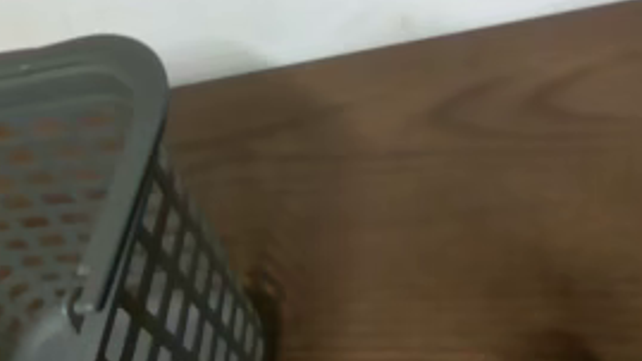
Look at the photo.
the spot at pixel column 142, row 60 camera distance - 406 mm
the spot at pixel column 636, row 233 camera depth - 559 mm
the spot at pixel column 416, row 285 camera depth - 593 mm
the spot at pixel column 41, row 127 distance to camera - 472 mm
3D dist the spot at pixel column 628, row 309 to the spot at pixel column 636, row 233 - 60 mm
